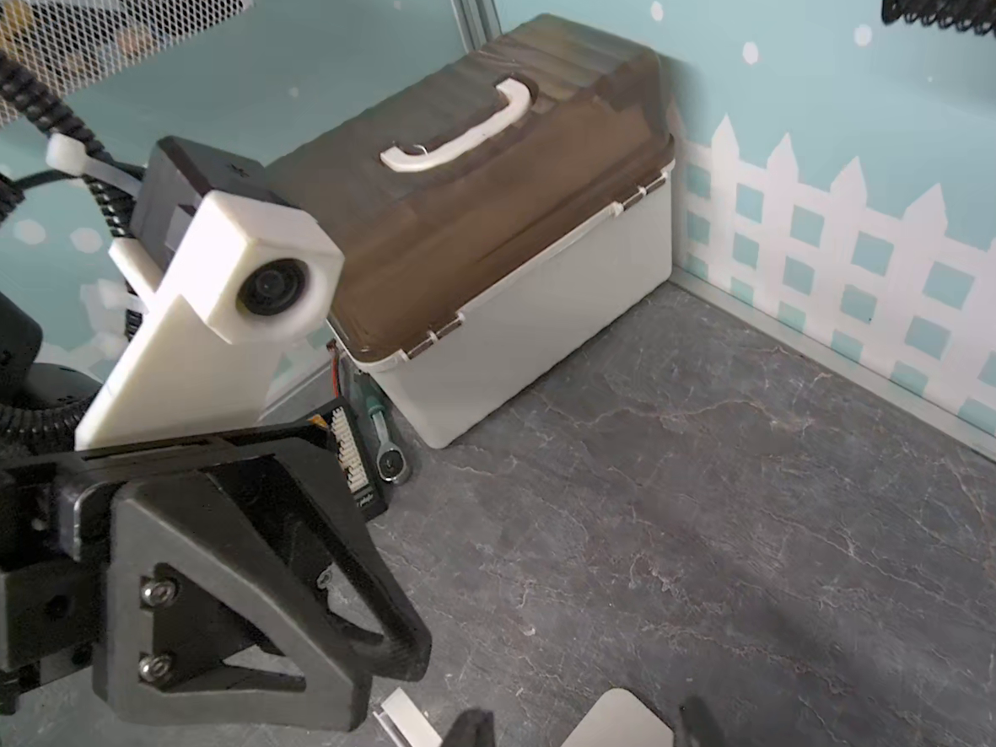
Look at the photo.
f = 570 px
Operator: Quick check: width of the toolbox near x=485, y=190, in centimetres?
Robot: 31.8
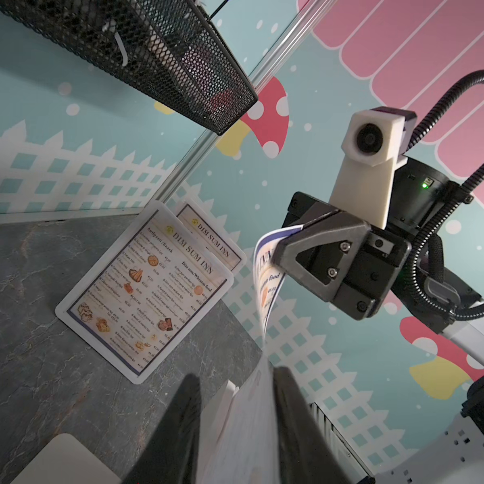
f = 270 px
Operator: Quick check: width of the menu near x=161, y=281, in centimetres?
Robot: 20.7
